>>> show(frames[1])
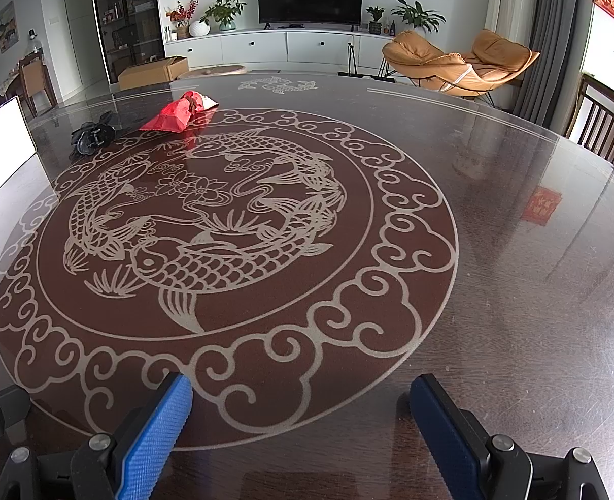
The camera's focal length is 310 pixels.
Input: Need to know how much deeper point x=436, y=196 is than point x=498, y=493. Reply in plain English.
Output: Point x=436, y=196 sits 15.9cm further back.
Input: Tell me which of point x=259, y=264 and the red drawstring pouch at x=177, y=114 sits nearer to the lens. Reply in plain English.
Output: Point x=259, y=264 is in front.
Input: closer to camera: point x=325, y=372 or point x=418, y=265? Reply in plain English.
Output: Point x=325, y=372, by the look of it.
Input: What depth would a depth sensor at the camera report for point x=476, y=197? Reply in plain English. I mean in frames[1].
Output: Point x=476, y=197 sits about 20.7cm away.
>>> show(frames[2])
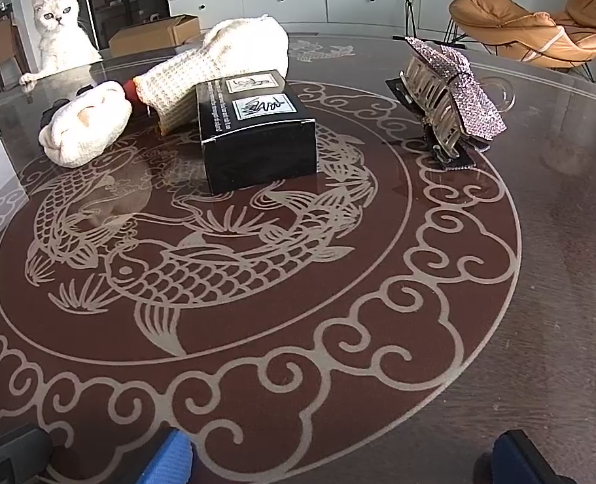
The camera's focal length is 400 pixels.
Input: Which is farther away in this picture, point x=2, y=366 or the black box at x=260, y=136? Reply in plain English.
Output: I'd go with the black box at x=260, y=136.
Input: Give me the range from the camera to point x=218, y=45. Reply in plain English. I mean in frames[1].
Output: Roughly 226.8cm.
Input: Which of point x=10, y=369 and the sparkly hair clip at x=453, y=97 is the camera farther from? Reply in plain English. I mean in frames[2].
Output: The sparkly hair clip at x=453, y=97 is deeper.
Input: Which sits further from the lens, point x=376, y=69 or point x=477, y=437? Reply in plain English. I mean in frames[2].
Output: Point x=376, y=69 lies farther out.
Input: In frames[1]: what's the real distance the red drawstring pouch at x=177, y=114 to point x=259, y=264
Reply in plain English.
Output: roughly 20.2cm
